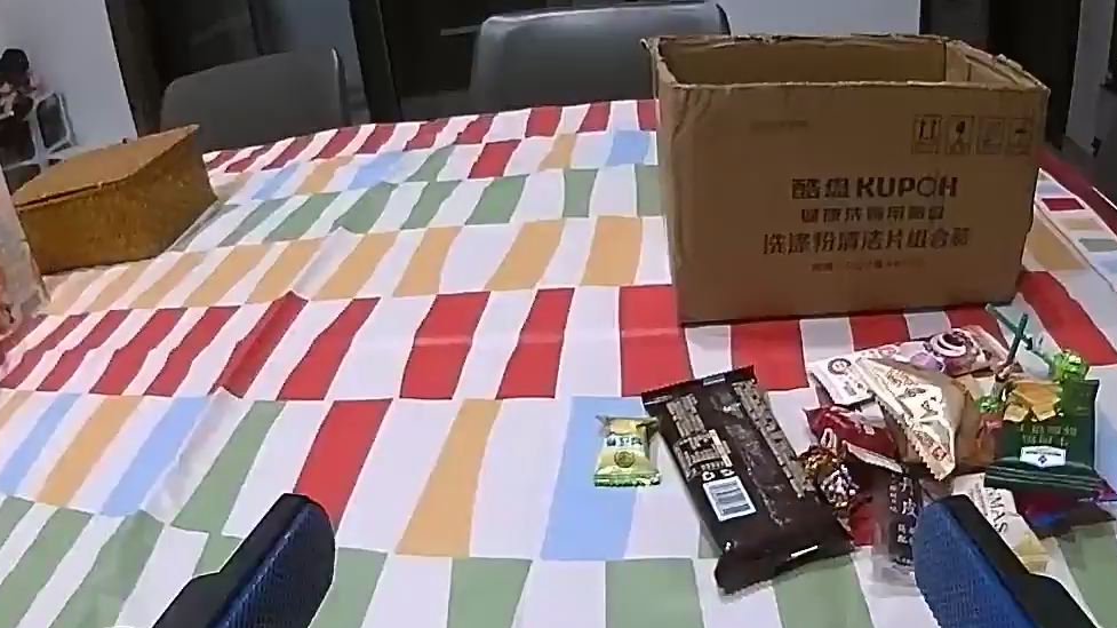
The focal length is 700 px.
### The long dark bar less wide than 10 centimetres?
Yes.

### Please tell me whether the open carton or the long dark bar is farther from the camera.
The open carton.

### Out of the bench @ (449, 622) and the woven box, which is closer in?
The bench.

### Looking at this photo, what's the depth of the small green candy?
33.2 centimetres.

